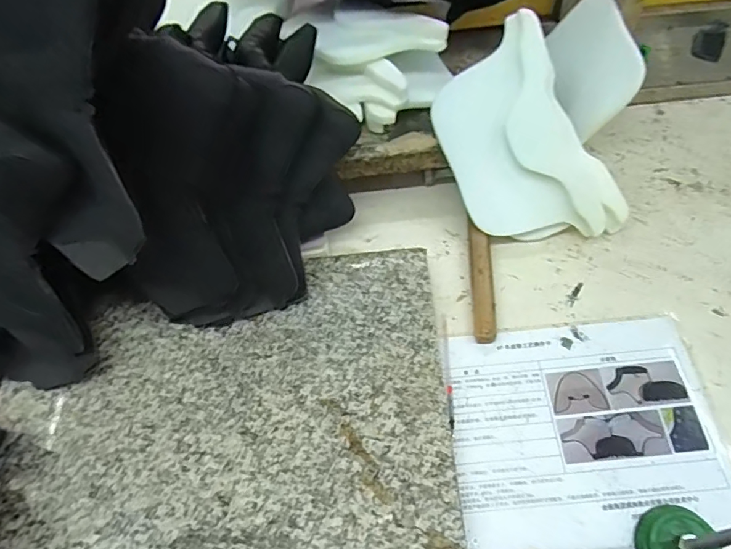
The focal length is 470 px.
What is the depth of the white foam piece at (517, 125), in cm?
49.1
